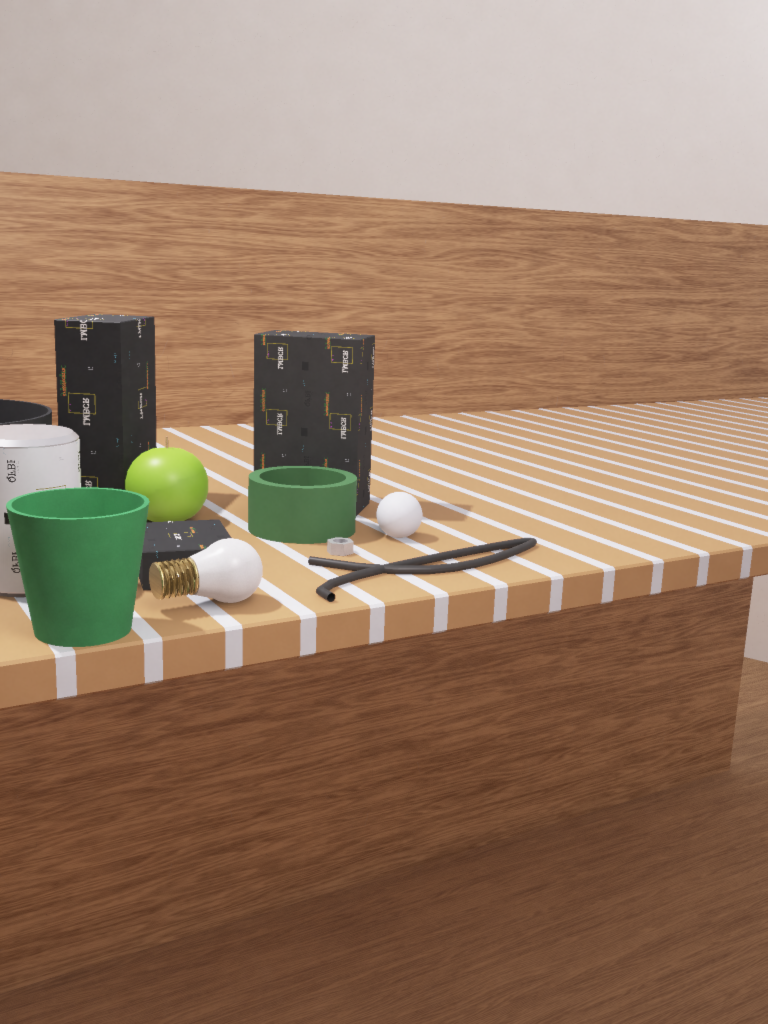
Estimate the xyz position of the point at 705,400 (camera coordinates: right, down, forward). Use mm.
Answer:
(598, -208, 1935)

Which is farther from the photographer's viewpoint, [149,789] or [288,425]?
[149,789]

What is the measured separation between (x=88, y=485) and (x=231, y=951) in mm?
954

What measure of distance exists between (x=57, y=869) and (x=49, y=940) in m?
0.112

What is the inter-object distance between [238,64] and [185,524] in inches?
122.99

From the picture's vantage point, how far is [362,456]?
0.976 metres

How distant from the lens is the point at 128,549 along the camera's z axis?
629mm

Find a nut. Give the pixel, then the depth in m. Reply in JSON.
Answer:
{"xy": [340, 546], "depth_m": 0.842}

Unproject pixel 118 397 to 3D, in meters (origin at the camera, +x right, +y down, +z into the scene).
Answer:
(-0.234, -0.101, 0.918)

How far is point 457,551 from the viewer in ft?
2.782

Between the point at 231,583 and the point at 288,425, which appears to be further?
the point at 288,425

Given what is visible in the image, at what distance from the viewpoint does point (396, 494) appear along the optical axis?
0.894m

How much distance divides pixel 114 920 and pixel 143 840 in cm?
12.9

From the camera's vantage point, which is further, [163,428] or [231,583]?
[163,428]

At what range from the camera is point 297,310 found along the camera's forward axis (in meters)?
1.481

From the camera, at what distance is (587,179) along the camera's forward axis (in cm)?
289.8

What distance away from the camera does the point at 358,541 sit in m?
0.890

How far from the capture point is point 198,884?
1612 millimetres
